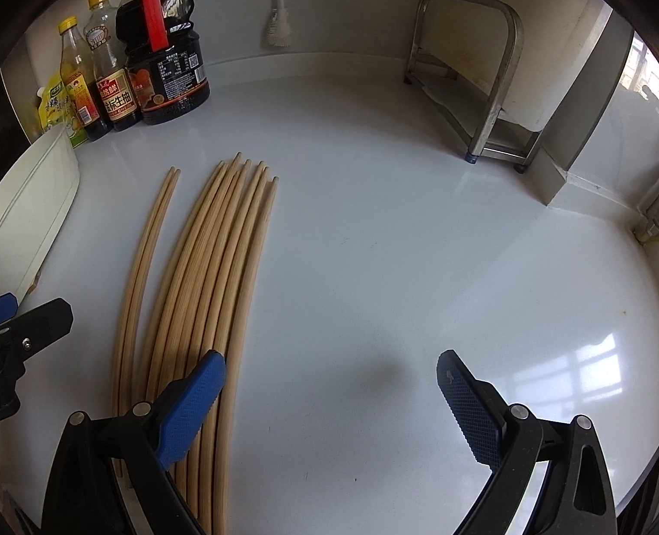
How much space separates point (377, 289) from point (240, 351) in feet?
0.257

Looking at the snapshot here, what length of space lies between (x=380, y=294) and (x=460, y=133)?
19.4 centimetres

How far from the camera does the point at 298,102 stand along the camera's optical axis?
0.258 meters

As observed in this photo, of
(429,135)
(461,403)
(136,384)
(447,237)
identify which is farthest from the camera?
(429,135)

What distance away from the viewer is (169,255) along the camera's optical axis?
0.150 metres

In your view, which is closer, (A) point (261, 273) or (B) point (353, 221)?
(A) point (261, 273)

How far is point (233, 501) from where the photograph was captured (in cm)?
8.2

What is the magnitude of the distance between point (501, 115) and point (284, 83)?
0.894 ft

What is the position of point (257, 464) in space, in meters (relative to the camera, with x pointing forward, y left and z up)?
(0.094, 0.034, -0.090)

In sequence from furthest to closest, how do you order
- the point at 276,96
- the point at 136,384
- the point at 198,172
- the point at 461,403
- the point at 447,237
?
the point at 276,96
the point at 198,172
the point at 447,237
the point at 136,384
the point at 461,403

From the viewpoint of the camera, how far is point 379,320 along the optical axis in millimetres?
133

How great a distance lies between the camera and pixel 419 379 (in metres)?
0.118

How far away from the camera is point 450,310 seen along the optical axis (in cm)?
13.7

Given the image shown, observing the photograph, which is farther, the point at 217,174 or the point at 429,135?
the point at 429,135

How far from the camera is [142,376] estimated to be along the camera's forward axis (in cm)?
10.8

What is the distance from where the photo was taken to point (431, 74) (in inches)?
11.76

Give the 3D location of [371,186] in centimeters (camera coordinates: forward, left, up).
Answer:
(18.4, -3.0, 5.8)

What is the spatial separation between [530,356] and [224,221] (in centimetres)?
21.1

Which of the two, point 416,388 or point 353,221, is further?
point 353,221

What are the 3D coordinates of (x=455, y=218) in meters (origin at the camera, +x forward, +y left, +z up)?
(0.172, -0.090, 0.036)

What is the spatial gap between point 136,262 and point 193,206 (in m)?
0.058

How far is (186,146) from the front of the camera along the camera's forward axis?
215 mm

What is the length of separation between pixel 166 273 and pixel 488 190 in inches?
9.86
